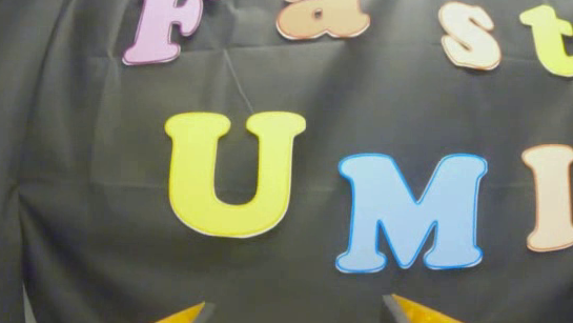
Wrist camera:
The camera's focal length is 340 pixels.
Q1. How far away from the viewer does the surface at (126,204) sit, in cm?
A1. About 81.2 cm.

Q2. What's the distance to the surface at (260,42) from the camera position, in cm?
A2. About 90.8 cm.

Q3. What's the z-distance of the surface at (66,144) from the camera, in cm?
A3. About 84.6 cm.

Q4. whether the surface at (487,134) is farther from the viewer than the surface at (178,19)
Write 1 for yes and 0 for no.
A4. 0

